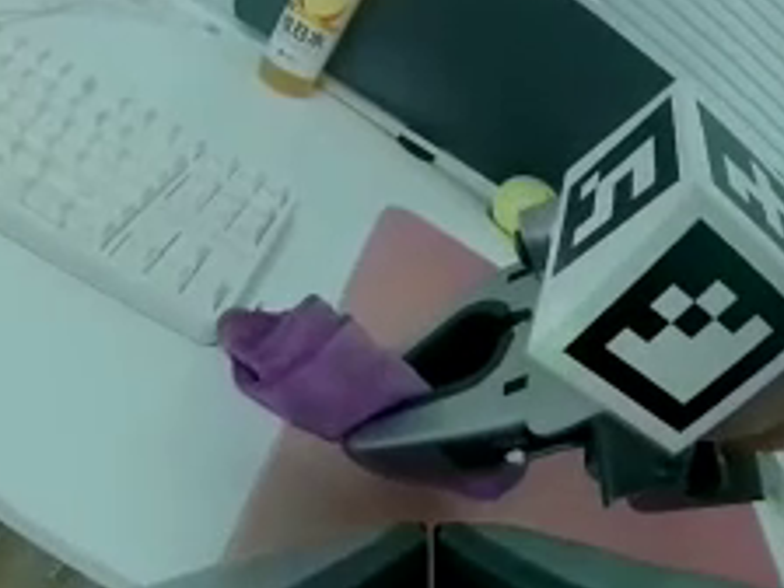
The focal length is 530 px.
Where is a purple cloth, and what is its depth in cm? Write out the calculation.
Pixel: (306, 362)
Opposite edges: (241, 309), (373, 418)
Size in the image = sqrt((373 - 241)^2 + (418 - 309)^2) = 171 px
True size ≈ 7.6 cm
Distance = focal length * true size / size in the image = 530 * 7.6 / 171 = 23.6 cm
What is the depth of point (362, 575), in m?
0.082
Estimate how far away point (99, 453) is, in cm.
18.2
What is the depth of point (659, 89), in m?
0.575
